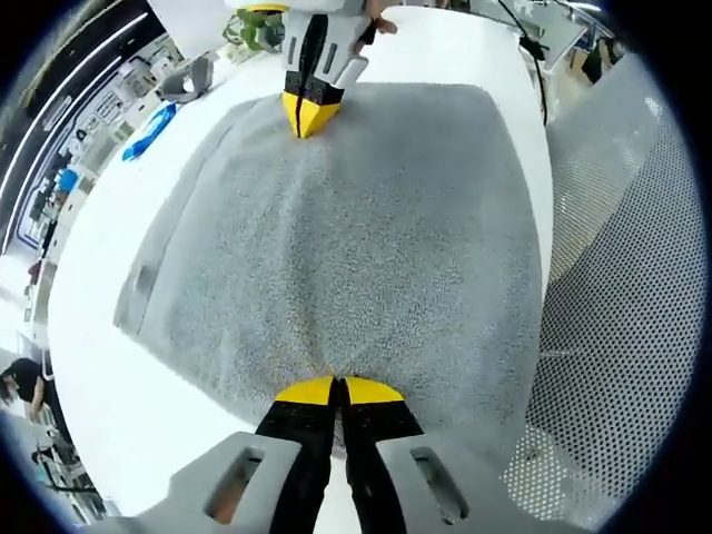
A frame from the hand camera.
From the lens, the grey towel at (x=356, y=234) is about 0.144 m away.
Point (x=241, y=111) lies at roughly 0.259 m from the camera.
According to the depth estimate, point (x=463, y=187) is 0.143 m from the camera.
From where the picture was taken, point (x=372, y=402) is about 0.081 m away.
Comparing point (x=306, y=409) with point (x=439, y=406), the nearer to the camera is point (x=306, y=409).
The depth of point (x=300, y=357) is 0.123 m.
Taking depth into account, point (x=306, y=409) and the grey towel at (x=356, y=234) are 0.103 m apart.
